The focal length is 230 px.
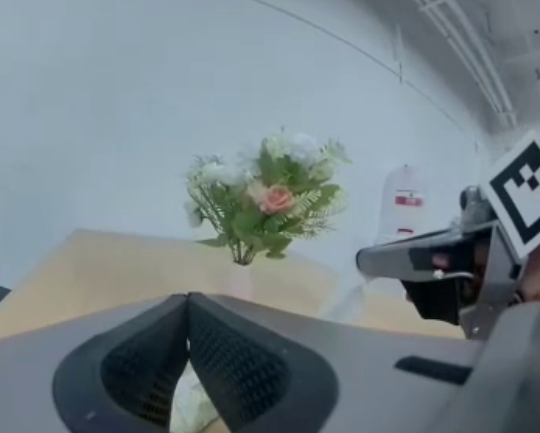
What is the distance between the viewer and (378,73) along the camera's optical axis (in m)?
1.709

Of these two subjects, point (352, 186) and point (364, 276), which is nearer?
point (364, 276)

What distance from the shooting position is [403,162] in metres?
1.965

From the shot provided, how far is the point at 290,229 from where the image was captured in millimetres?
375

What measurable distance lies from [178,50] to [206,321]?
1.197 m

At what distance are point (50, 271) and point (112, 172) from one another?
57.2cm

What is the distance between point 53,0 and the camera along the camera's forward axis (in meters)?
0.498

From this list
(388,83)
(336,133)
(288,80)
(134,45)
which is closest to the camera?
(134,45)

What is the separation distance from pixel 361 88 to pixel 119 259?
1815 mm

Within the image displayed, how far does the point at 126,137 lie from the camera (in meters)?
0.821

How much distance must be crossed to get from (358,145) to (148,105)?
1.342 meters

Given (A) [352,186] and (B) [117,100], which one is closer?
(B) [117,100]

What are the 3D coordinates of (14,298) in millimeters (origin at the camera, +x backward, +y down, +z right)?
(-241, 165, -412)

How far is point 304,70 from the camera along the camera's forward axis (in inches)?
50.58

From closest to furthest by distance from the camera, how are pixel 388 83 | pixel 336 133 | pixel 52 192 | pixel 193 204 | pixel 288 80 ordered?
1. pixel 193 204
2. pixel 52 192
3. pixel 288 80
4. pixel 336 133
5. pixel 388 83

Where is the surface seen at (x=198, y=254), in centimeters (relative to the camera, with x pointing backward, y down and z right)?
(-83.4, 14.5, -25.4)

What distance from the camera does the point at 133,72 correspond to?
0.787 meters

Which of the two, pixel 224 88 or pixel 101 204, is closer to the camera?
pixel 101 204

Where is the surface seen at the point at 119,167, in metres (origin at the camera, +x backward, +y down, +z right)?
(-0.822, -0.199, -0.618)

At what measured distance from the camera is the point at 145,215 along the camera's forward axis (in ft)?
3.000

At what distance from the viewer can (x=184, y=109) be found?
3.084ft

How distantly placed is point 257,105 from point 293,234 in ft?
3.080

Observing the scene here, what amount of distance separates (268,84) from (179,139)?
0.580 metres
